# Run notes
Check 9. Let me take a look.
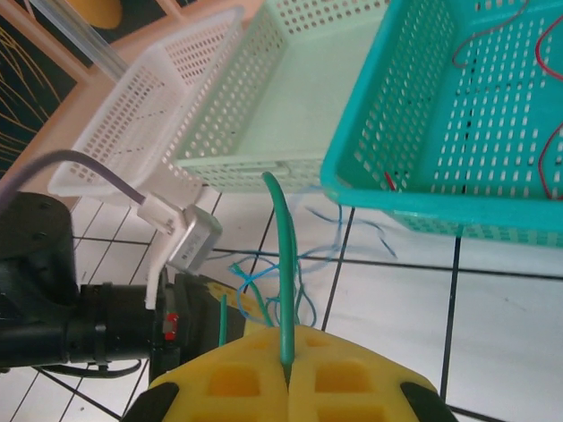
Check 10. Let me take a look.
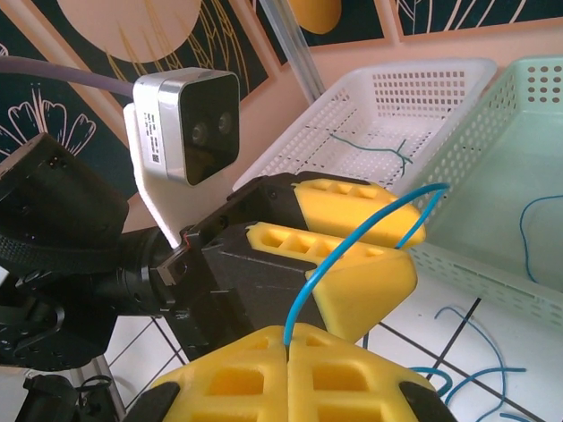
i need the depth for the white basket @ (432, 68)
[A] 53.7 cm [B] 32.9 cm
A
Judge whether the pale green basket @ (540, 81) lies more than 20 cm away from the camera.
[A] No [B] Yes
B
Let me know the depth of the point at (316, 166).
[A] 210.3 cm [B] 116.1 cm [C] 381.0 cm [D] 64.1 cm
D
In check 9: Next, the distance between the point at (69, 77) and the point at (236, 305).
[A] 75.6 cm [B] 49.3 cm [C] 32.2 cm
A
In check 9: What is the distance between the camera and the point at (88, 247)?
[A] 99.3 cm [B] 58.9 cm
B
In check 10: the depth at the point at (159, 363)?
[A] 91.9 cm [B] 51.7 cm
B
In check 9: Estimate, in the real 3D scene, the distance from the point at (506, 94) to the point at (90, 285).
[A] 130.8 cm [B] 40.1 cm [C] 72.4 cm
B
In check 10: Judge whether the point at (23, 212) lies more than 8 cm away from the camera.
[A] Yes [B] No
A
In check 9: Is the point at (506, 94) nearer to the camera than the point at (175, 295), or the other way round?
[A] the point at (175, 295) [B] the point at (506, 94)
A
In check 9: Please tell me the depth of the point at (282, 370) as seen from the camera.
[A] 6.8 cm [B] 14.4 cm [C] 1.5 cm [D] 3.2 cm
A
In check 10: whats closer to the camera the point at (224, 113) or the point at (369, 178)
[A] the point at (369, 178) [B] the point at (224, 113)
B
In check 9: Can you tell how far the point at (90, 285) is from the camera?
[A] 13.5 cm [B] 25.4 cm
B
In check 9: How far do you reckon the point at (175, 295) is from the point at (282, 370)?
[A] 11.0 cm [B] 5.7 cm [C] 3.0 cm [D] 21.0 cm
D
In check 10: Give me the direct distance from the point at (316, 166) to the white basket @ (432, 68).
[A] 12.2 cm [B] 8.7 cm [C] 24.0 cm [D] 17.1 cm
C
